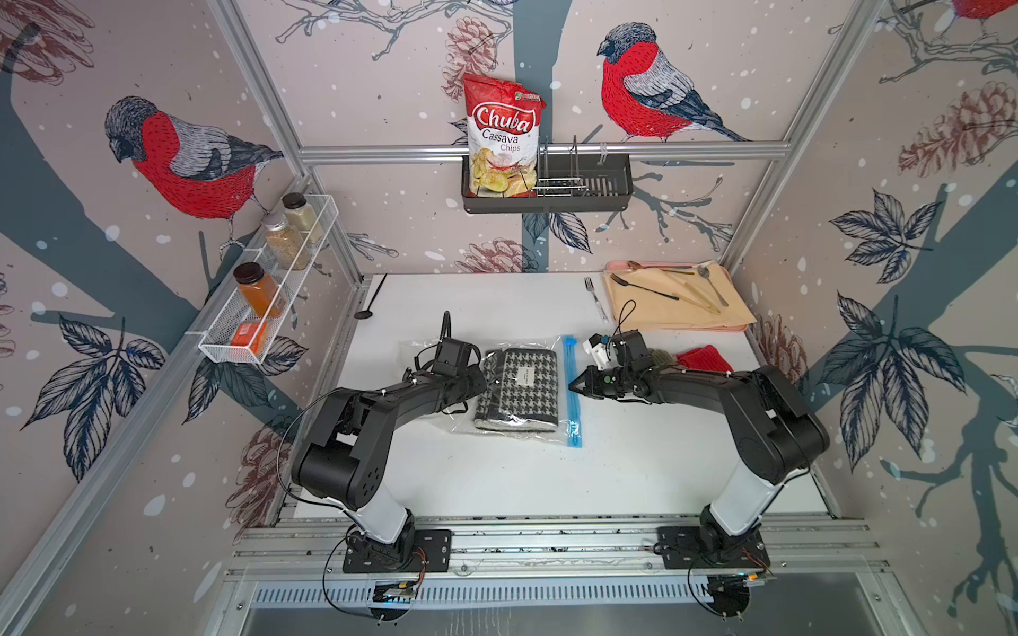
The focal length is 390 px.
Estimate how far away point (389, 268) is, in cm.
126.3
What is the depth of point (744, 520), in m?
0.601
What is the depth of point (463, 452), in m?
0.887
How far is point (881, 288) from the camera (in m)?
0.725
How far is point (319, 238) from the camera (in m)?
0.887
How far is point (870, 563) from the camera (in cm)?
73.3
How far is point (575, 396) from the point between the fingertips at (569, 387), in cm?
2.5
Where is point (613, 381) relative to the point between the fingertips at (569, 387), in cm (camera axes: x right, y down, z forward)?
8.0, -3.7, -11.2
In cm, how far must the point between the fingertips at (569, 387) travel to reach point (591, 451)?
15.2
